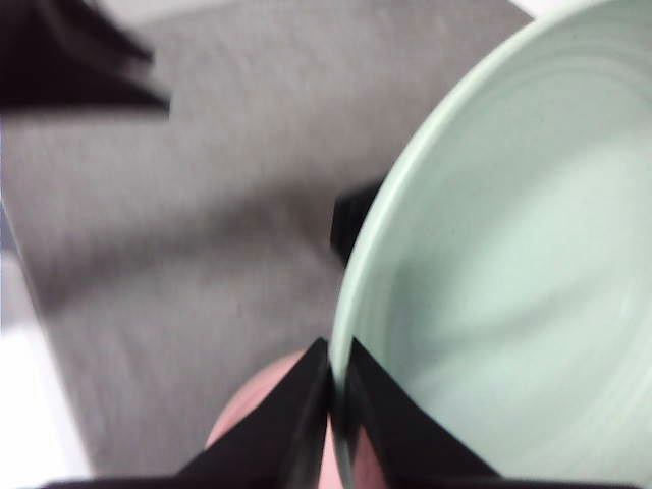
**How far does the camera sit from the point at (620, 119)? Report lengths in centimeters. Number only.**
14.2

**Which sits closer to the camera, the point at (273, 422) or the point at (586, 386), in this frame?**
point at (273, 422)

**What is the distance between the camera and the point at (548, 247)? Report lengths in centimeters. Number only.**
15.4

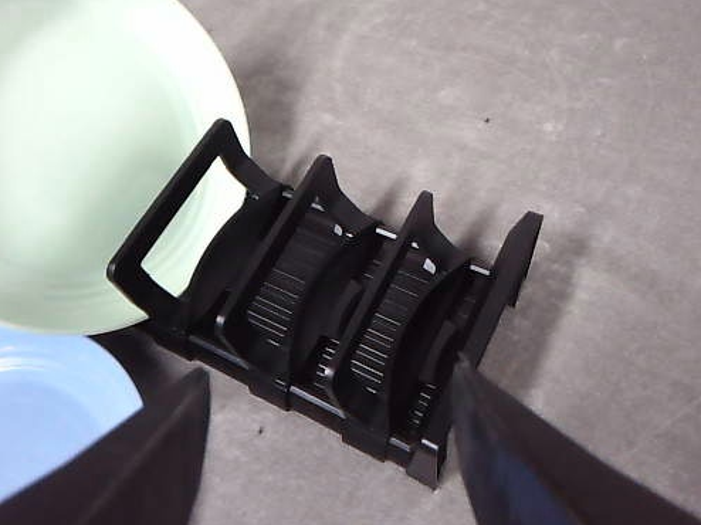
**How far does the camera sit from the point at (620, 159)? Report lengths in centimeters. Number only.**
39.2

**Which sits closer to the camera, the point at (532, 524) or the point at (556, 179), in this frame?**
point at (532, 524)

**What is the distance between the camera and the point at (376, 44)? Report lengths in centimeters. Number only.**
45.8

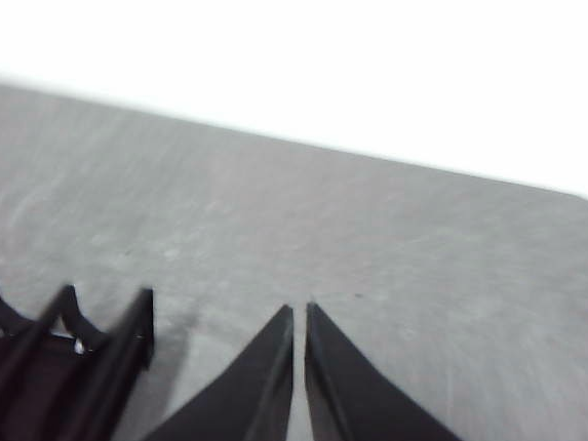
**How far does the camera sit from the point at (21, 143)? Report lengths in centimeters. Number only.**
53.9

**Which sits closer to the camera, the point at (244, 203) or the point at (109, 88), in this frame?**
point at (244, 203)

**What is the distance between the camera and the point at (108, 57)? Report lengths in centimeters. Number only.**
62.3

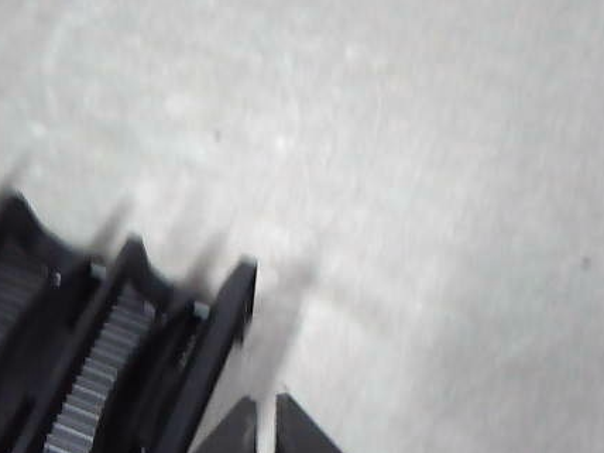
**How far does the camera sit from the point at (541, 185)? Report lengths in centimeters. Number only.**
39.6

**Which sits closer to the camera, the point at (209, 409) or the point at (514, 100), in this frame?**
point at (209, 409)

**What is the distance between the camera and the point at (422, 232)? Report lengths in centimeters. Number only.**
37.1

